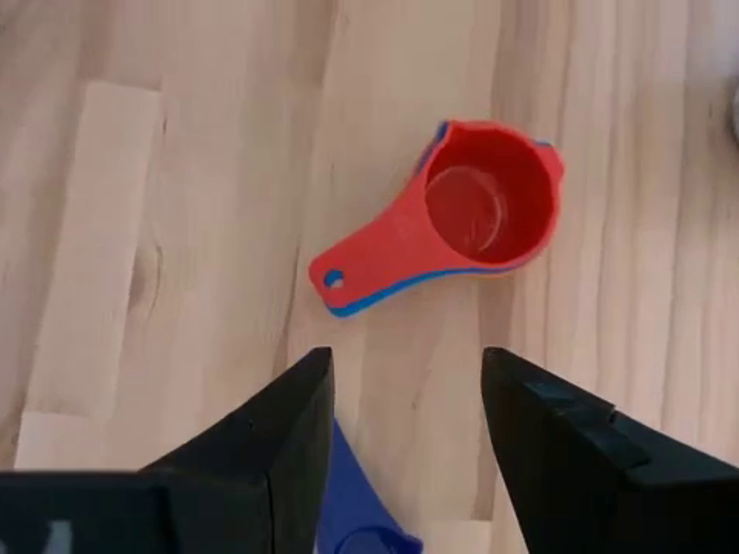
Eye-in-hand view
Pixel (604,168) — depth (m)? Its depth is about 0.341 metres.
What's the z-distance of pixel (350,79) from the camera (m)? It's roughly 0.313 metres from the lens.
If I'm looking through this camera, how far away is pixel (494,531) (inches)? The depth is 12.3 inches.
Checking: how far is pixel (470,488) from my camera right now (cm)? Maybe 31.1 centimetres.
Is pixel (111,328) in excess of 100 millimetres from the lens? Yes
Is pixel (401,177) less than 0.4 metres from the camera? Yes
